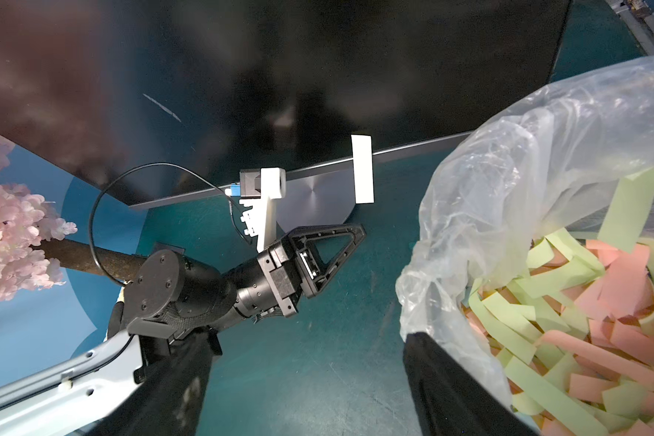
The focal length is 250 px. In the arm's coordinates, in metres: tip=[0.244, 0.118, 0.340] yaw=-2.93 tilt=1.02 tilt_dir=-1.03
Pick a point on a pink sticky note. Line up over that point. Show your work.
Pink sticky note: pixel (587, 387)
Going straight down, the gripper lands at: (412, 350)
Offset right in the picture: about 0.144 m
Offset up in the picture: about -0.025 m
Picture right, in the arm's axes = (cos(yaw), sin(yaw)) = (cos(-2.93), sin(-2.93)) = (-0.978, -0.210)
Picture up, in the arm's axes = (-sin(yaw), cos(yaw)) = (0.210, -0.978)
Move = offset right * picture right + offset up * picture up = 0.144 * (-0.978, -0.210) + (-0.025) * (0.210, -0.978) = (-0.146, -0.006) m
Target = tip + move = (0.244, 0.118) + (-0.146, -0.006) = (0.098, 0.112) m
Distance to move = sqrt((-0.146)^2 + (-0.006)^2) = 0.146 m
Lined up before moving (within 0.02 m)? 0.146 >= 0.02, so no
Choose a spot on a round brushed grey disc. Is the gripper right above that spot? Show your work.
Round brushed grey disc: pixel (318, 201)
Going straight down, the gripper lands at: (412, 350)
Offset right in the picture: about -0.133 m
Offset up in the picture: about 0.255 m
Picture right, in the arm's axes = (cos(yaw), sin(yaw)) = (cos(-2.93), sin(-2.93)) = (-0.978, -0.210)
Picture up, in the arm's axes = (-sin(yaw), cos(yaw)) = (0.210, -0.978)
Move = offset right * picture right + offset up * picture up = -0.133 * (-0.978, -0.210) + 0.255 * (0.210, -0.978) = (0.184, -0.221) m
Target = tip + move = (0.244, 0.118) + (0.184, -0.221) = (0.428, -0.103) m
Distance to move = sqrt(0.184^2 + (-0.221)^2) = 0.288 m
Lined up (within 0.02 m)? 0.288 >= 0.02, so no
